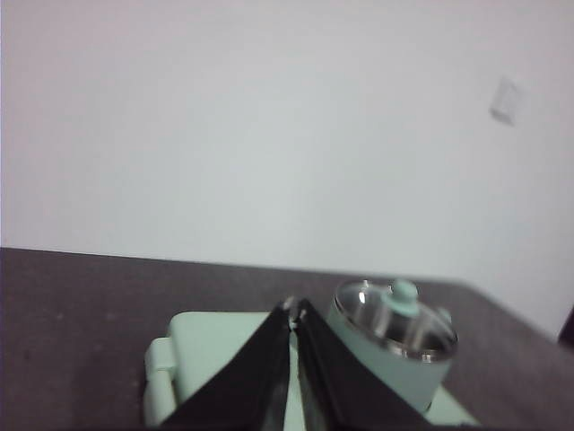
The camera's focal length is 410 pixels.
The estimated depth of pixel (x=114, y=341) from the camera is 0.539 m.
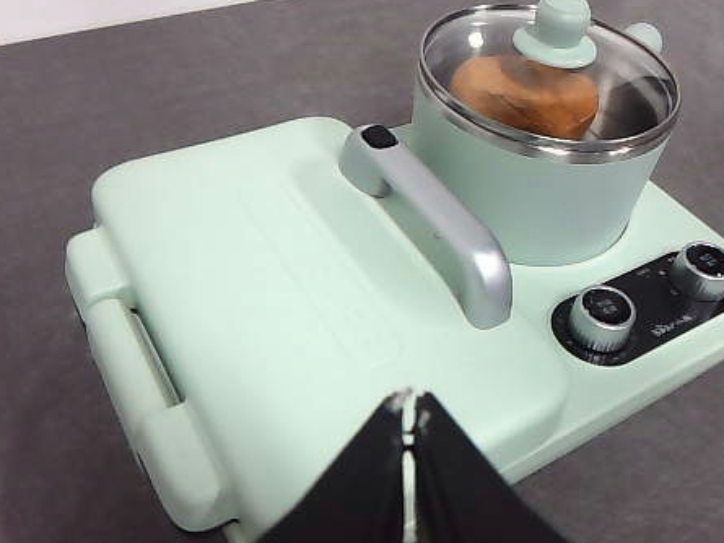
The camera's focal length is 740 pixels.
The estimated depth of pixel (x=723, y=244) from the camera is 0.467 m.
